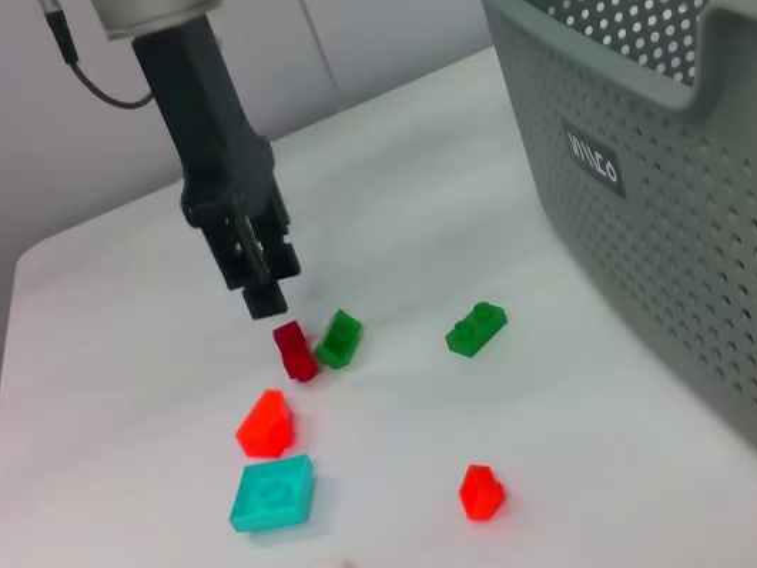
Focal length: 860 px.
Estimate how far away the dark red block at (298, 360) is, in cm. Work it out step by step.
Physical size ≈ 3.4 cm
Edge pixels: (284, 324), (307, 381)
Size in the image = √((307 - 284)² + (381 - 324)²) = 61 px
Distance from the camera = focal length · physical size / size in the image = 860 · 3.4 / 61 = 47.9 cm
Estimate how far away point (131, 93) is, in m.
0.739
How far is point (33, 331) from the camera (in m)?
0.613
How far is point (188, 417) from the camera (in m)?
0.474
